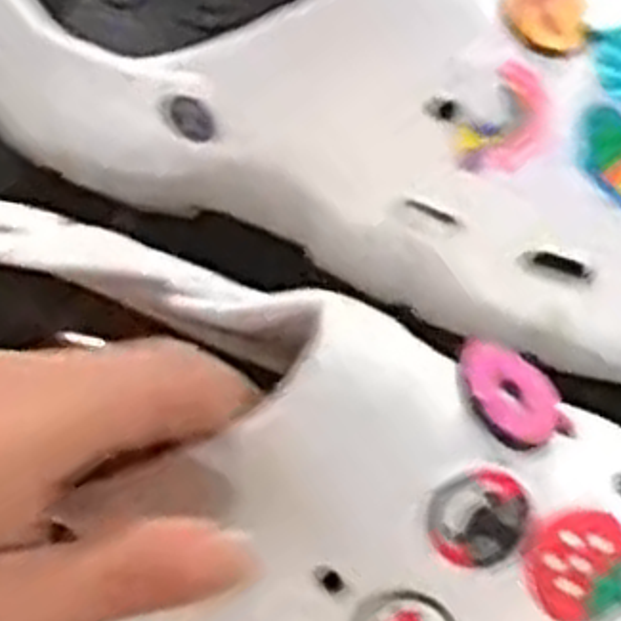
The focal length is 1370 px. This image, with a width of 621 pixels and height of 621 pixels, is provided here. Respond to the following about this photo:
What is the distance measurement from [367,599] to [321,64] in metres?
0.14

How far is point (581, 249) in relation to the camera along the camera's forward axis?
0.36 meters

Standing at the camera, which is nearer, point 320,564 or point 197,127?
point 320,564

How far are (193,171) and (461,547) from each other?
144 millimetres

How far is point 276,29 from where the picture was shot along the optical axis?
1.138 feet

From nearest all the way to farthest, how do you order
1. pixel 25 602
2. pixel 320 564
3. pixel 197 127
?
pixel 25 602, pixel 320 564, pixel 197 127

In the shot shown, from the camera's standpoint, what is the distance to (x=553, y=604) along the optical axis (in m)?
0.30

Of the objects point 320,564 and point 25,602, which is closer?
point 25,602

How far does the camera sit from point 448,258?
1.221 ft

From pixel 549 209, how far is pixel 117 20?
0.14 m

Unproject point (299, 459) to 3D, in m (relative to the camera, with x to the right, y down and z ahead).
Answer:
(-0.002, 0.033, 0.300)

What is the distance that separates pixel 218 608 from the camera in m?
0.32

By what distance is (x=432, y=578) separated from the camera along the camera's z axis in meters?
0.30

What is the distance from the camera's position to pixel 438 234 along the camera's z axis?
37.0 centimetres

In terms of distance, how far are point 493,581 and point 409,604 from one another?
20 mm

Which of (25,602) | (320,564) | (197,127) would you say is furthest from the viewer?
(197,127)

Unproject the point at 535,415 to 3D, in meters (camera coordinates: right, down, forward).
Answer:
(0.050, 0.023, 0.301)

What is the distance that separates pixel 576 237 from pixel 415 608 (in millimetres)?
112

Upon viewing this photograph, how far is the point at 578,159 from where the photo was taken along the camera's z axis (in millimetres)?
344

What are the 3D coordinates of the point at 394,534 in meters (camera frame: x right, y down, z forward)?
(0.018, 0.049, 0.299)

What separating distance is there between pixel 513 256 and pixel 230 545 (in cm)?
12.3

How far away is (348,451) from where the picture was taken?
0.29m
